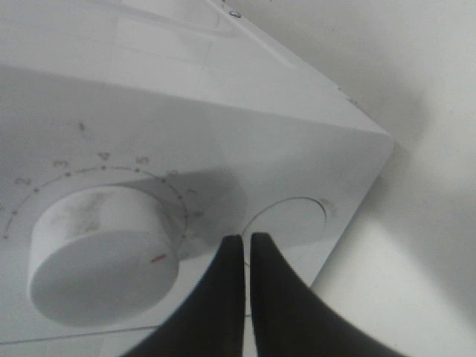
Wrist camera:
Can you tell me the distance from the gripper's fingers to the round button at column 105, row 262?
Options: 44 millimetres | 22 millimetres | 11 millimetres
44 millimetres
